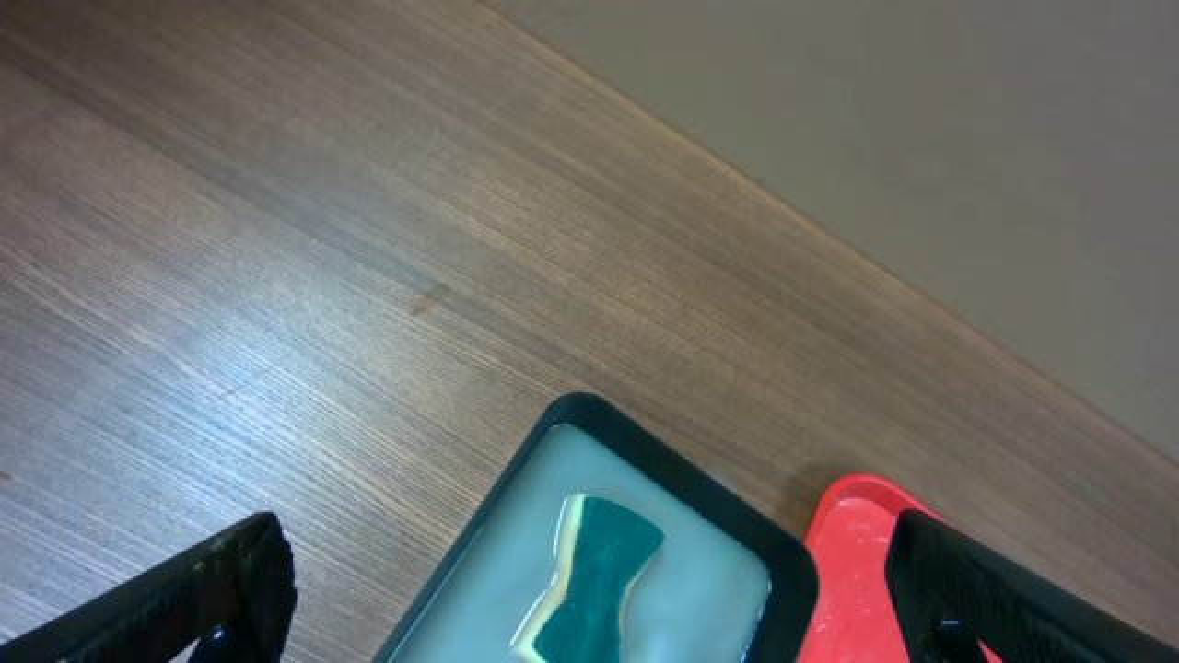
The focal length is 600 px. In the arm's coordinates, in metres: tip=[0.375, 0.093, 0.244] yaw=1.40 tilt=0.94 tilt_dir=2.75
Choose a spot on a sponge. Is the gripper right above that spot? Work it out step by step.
Sponge: at (599, 581)
Spot straight below the gripper: (451, 596)
Gap right in the picture ~ 0.074 m
Gap up in the picture ~ 0.008 m
Picture right, in the arm's axes = (cos(yaw), sin(yaw)) = (cos(1.40), sin(1.40)) = (0.170, 0.985)
Picture up, in the arm's axes = (-sin(yaw), cos(yaw)) = (-0.985, 0.170)
Move = gap right * picture right + gap up * picture up = 0.074 * (0.170, 0.985) + 0.008 * (-0.985, 0.170) = (0.005, 0.074) m
Goal = tip + move = (0.375, 0.093) + (0.005, 0.074) = (0.380, 0.167) m
Length of the move = sqrt(0.005**2 + 0.074**2) = 0.074 m
Lined up (within 0.02 m)? 0.074 >= 0.02, so no
